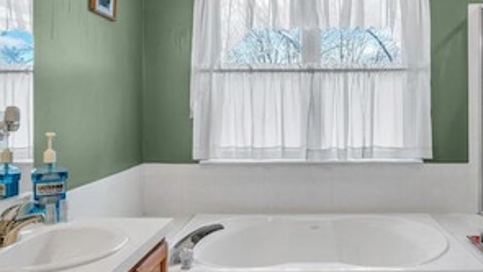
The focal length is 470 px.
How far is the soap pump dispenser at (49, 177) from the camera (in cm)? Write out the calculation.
Endpoints: (49, 132), (49, 223)
True size ≈ 33.4 cm
Size in pixels = 223 - 132 = 91 px
Distance from the camera = focal length * true size / size in pixels = 470 * 33.4 / 91 = 172.5 cm
